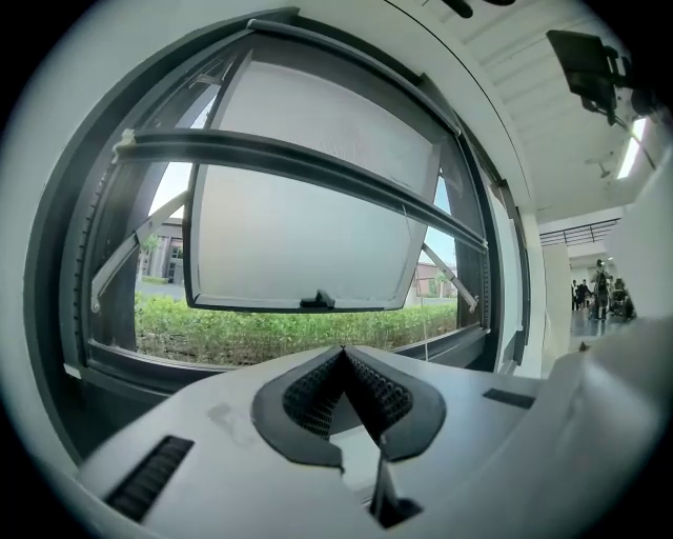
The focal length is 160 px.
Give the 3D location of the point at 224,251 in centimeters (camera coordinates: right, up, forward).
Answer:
(-31.5, 4.8, 38.1)

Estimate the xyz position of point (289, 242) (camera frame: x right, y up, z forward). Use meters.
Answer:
(-0.143, 0.076, 0.448)

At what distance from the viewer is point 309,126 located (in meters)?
0.372

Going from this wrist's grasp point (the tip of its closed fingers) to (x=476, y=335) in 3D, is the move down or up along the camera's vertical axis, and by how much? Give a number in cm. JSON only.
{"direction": "down", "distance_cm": 11.9}

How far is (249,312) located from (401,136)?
825mm

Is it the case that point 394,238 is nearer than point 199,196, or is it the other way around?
point 199,196

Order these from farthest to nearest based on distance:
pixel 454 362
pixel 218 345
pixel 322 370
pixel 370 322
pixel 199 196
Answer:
1. pixel 370 322
2. pixel 218 345
3. pixel 199 196
4. pixel 454 362
5. pixel 322 370

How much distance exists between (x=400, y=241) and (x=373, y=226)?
0.460 feet

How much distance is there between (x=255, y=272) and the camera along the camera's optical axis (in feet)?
1.409

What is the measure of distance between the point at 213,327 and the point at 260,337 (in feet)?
1.064

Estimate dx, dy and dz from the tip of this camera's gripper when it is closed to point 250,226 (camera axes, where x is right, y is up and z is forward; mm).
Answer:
(-248, 168, 284)

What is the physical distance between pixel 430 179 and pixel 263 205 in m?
0.648

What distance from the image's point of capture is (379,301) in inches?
24.98

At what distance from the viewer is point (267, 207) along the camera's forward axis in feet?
1.307

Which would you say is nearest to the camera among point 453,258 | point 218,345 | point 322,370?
point 322,370

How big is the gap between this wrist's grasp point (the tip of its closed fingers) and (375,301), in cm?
54.3

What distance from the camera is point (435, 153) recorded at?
530 millimetres

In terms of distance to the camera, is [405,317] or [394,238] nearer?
[394,238]

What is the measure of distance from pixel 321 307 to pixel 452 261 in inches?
19.76

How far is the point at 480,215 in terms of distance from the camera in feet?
1.319

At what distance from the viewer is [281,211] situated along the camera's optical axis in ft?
1.362

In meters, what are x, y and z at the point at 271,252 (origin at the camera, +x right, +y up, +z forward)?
(-0.193, 0.047, 0.435)

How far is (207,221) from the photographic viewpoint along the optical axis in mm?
343

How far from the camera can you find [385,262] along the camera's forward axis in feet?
1.970

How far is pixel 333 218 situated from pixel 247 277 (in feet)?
1.031

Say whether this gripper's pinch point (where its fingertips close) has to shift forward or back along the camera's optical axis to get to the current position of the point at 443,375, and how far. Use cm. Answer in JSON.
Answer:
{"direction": "back", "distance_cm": 5.2}

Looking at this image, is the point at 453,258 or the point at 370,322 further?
the point at 370,322
